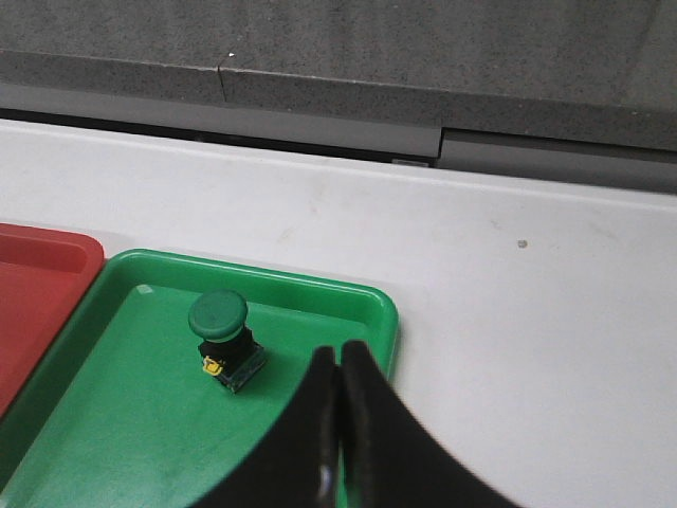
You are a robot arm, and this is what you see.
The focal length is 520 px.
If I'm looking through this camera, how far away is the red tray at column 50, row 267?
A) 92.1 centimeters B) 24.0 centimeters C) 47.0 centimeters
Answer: C
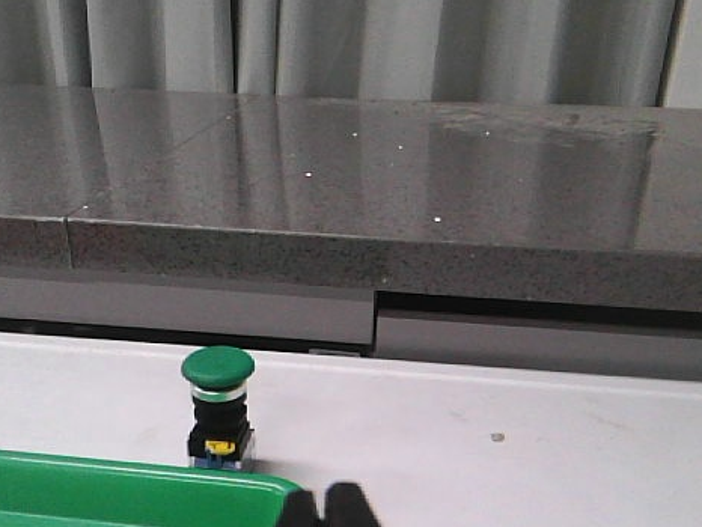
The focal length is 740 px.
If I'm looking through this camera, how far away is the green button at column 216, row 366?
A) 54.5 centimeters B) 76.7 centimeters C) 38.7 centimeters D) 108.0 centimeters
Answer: C
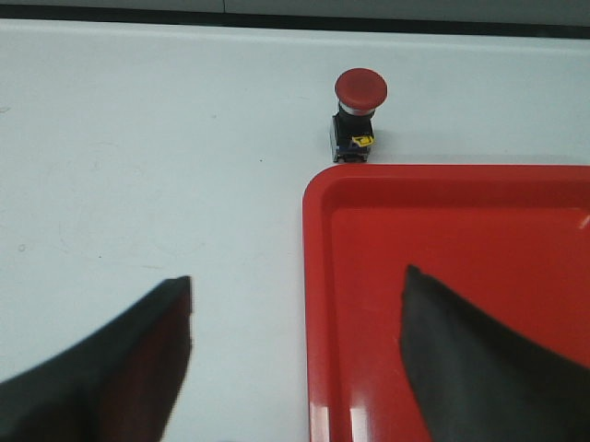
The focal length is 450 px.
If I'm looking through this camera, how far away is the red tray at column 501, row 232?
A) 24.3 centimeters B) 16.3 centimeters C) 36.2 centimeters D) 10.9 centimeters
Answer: C
